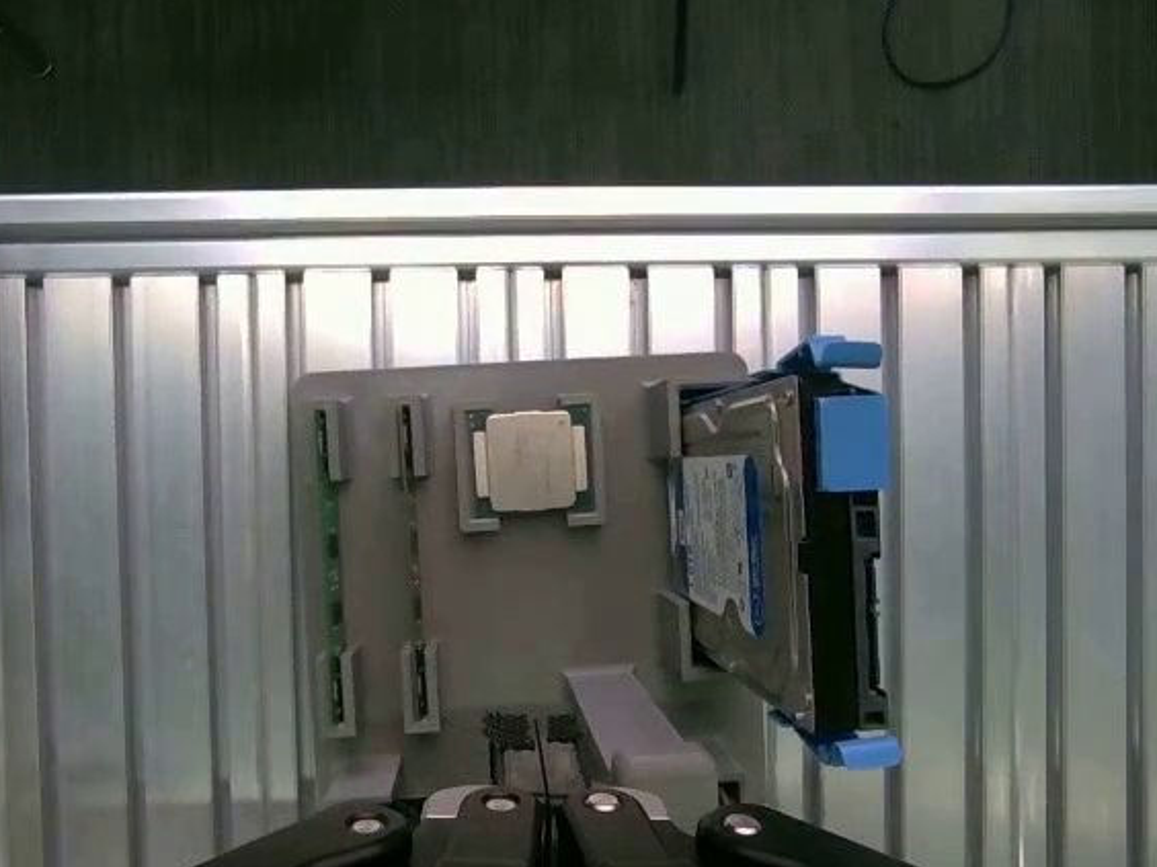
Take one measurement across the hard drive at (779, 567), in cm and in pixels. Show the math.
Actual size: about 10.1 cm
Edges: (779, 376), (779, 710)
Apparent size = 710 - 376 = 334 px
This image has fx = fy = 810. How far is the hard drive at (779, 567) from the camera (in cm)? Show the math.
Depth = focal length * actual size / apparent size = 810 * 10.1 / 334 = 24.5 cm
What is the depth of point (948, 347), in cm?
38.2
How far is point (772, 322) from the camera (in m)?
0.380
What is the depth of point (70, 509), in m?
0.370
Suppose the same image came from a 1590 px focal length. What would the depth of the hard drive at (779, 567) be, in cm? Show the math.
Depth = focal length * actual size / apparent size = 1590 * 10.1 / 334 = 48.1 cm
